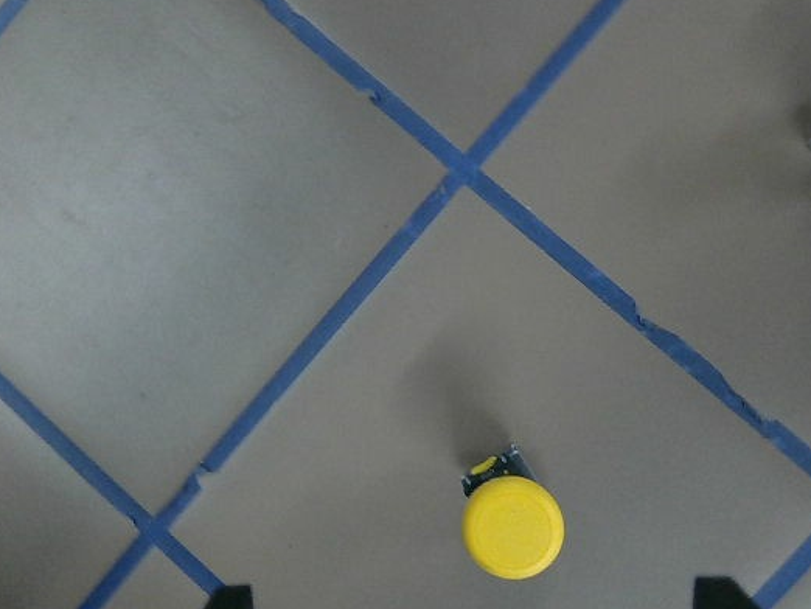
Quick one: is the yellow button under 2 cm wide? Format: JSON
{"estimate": false}
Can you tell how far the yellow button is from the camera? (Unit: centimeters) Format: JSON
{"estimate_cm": 27.0}
